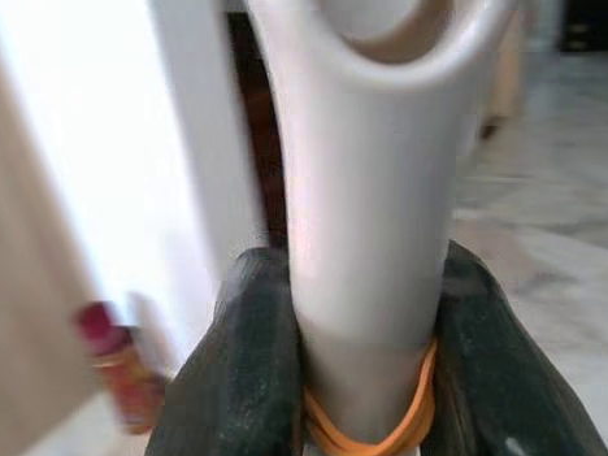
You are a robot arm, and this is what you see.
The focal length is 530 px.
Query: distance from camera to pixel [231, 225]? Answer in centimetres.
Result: approximately 93.3 cm
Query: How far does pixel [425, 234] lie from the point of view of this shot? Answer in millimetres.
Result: approximately 62 mm
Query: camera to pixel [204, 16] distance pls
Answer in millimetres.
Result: approximately 834 mm
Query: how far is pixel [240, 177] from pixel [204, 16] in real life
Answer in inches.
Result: approximately 10.4 in
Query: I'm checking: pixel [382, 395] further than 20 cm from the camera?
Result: nope
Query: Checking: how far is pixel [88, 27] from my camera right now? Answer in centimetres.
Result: approximately 84.5 cm
